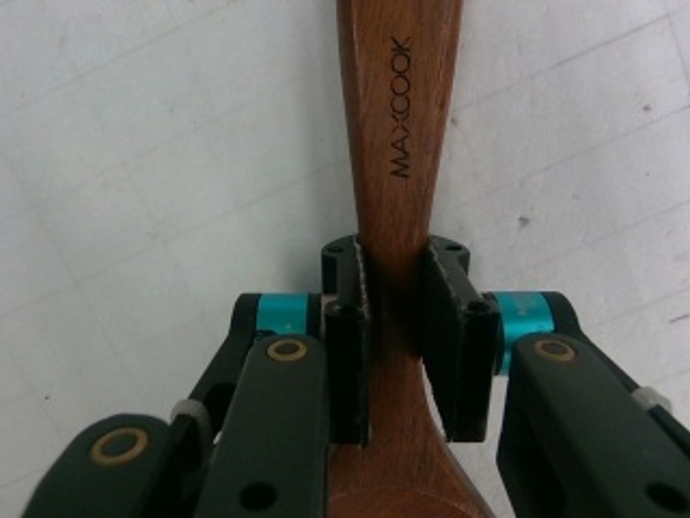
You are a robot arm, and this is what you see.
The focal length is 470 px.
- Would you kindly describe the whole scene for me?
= A brown wooden utensil with "MAXCOOK" marked on its handle lies between the two black jaws of a gripper. The gripper's dark arms have turquoise parts and brass-coloured rings at the joints. Behind them is a pale, whitish surface with faint lines and a few small dark marks.
- Measure the wooden spoon at (397, 119) to pixel (136, 139), straight line. I need it in cm. No need to be exact. Leave out the unit.
= 6
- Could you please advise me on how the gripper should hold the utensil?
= Please close the jaws gently but firmly on both sides of its narrow neck so that it doesn't twist or slip.
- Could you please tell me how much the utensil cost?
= I'm sorry, but I can't tell its price from this photo.
